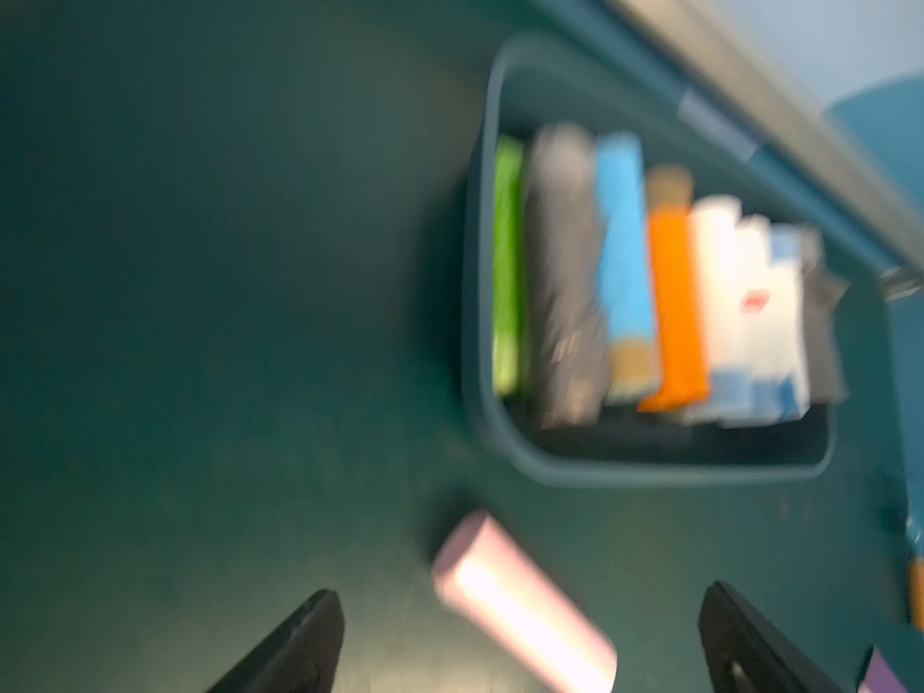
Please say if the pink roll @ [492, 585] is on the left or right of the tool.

Left

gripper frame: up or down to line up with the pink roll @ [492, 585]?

Down

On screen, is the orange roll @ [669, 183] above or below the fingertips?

Above

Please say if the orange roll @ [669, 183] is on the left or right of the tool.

Right

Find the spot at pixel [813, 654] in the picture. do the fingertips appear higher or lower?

Higher

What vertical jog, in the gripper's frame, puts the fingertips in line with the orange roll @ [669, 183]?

Up by 7.7 cm

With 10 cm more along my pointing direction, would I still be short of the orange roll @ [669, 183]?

Yes

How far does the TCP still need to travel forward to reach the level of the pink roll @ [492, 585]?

Roughly 7.8 cm

